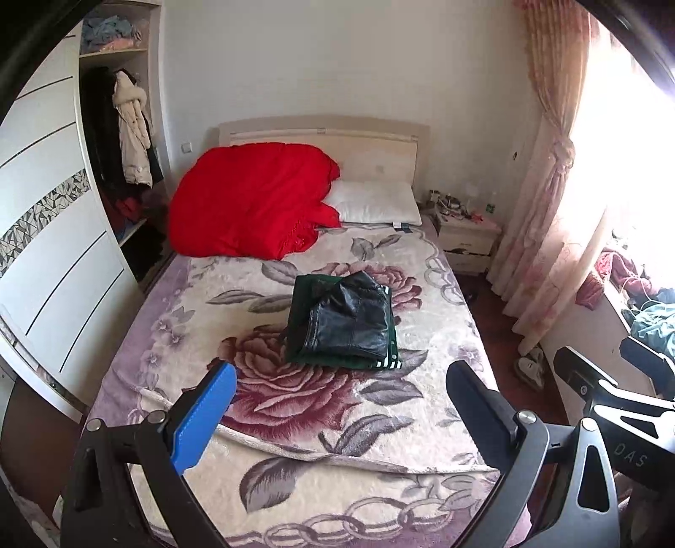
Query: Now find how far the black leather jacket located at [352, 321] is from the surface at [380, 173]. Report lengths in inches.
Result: 43.5 inches
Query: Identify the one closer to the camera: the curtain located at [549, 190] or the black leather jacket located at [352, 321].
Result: the black leather jacket
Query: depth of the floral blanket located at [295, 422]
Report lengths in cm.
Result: 56.2 centimeters
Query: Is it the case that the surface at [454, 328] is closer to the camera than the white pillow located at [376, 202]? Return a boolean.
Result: true
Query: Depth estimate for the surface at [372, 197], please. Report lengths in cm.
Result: 130.3 centimeters
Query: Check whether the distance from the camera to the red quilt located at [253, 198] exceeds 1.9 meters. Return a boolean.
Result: false
